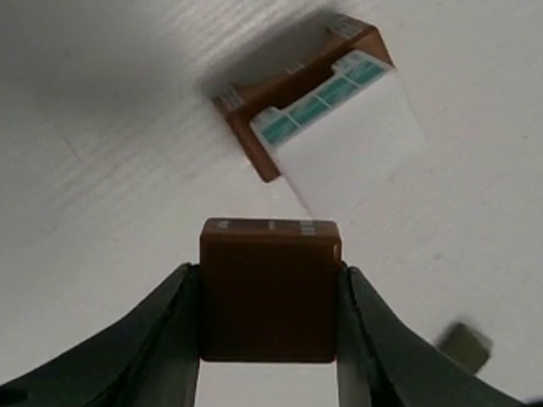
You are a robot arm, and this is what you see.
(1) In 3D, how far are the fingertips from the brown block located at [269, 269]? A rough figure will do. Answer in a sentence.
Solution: The gap from the gripper tips to the brown block located at [269, 269] is around 14 mm.
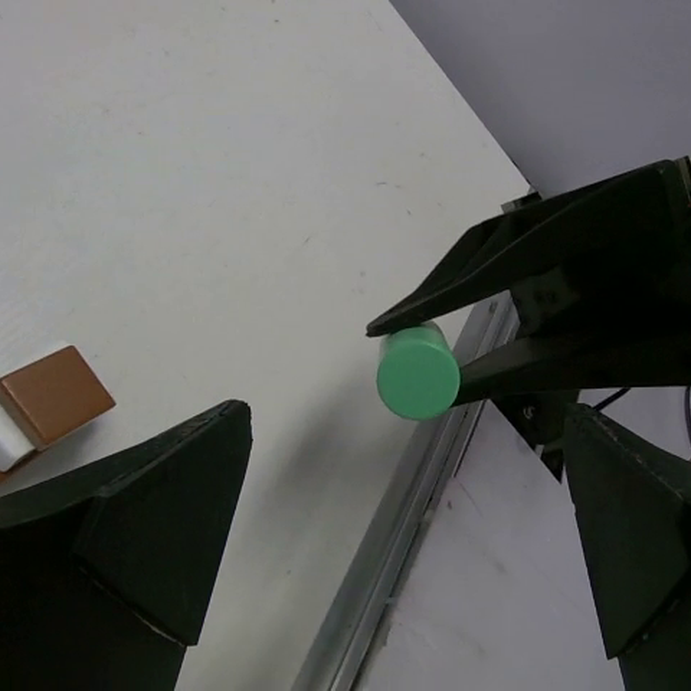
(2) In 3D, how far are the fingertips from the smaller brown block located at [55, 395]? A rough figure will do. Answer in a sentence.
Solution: The gap from the gripper tips to the smaller brown block located at [55, 395] is around 150 mm.
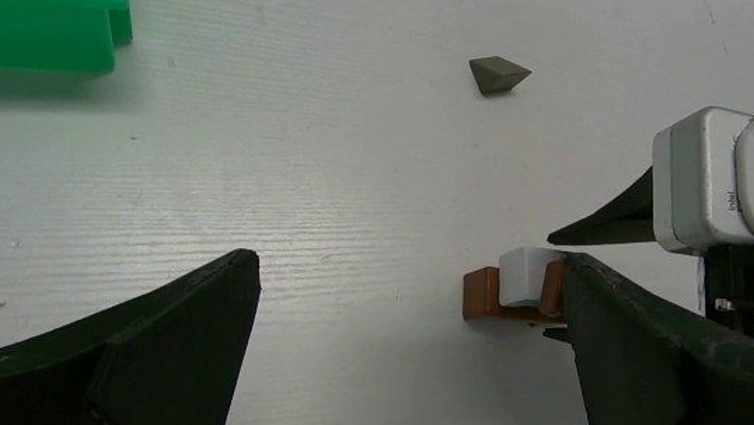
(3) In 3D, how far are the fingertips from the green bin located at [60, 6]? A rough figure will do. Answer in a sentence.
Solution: The gap from the gripper tips to the green bin located at [60, 6] is around 200 mm.
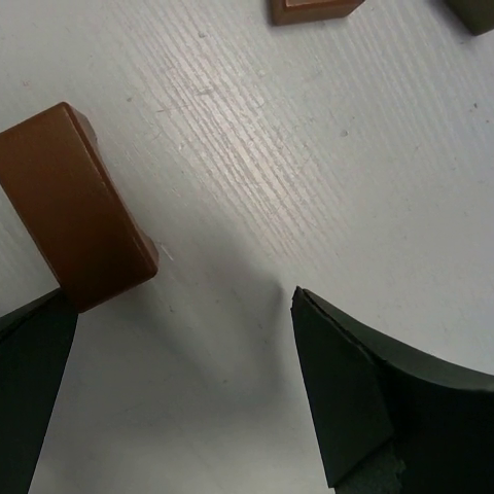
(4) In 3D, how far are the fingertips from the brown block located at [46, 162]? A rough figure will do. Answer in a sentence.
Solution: The gap from the gripper tips to the brown block located at [46, 162] is around 66 mm.
